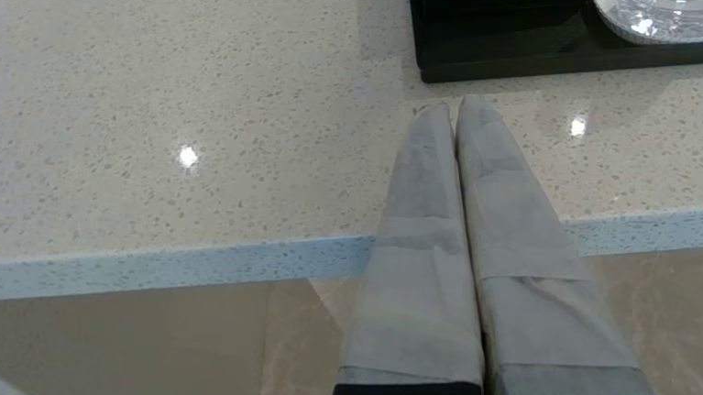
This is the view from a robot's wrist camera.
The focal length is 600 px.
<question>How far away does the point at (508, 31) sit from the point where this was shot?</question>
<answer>Roughly 15.3in.</answer>
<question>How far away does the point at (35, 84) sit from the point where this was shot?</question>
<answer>Roughly 16.0in.</answer>
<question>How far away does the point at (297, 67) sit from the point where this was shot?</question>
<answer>Roughly 15.4in.</answer>
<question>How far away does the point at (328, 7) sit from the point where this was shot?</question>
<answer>Roughly 17.0in.</answer>
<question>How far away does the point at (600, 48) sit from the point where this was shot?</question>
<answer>Roughly 14.5in.</answer>
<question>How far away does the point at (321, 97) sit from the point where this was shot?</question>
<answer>Roughly 14.7in.</answer>
